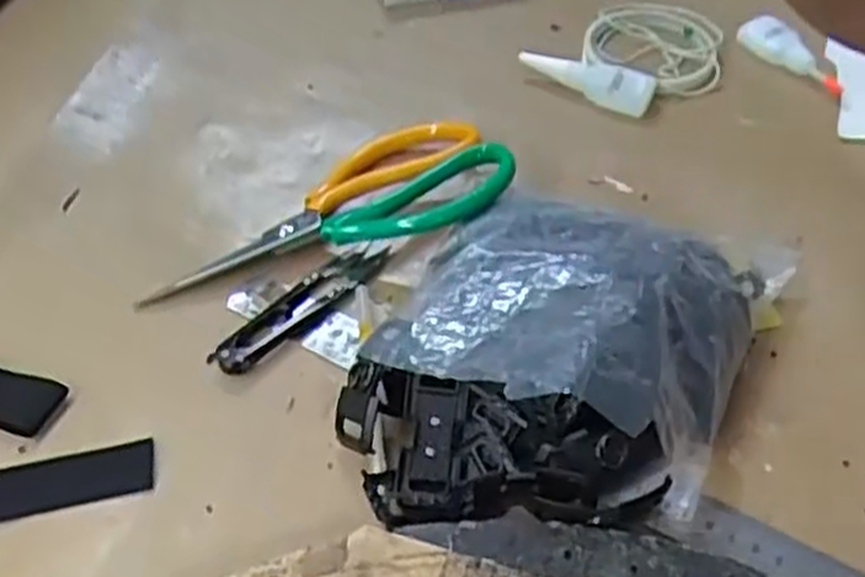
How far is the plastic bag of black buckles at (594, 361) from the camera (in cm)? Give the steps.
Opposite edges: (377, 516), (793, 257)
True size ≈ 21.3 cm
Size in pixels = sqrt((793 - 377)^2 + (516 - 257)^2) = 490 px
Focal length ≈ 910 px
Distance = focal length * true size / size in pixels = 910 * 21.3 / 490 = 39.6 cm
